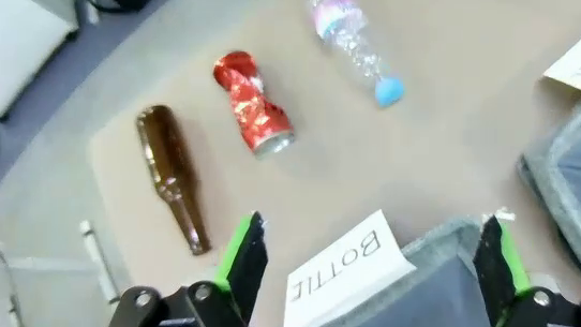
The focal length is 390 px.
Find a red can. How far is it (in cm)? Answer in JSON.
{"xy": [263, 120], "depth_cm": 41.9}
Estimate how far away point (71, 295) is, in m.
1.525
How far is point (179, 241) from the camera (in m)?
0.459
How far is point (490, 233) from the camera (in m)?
0.128
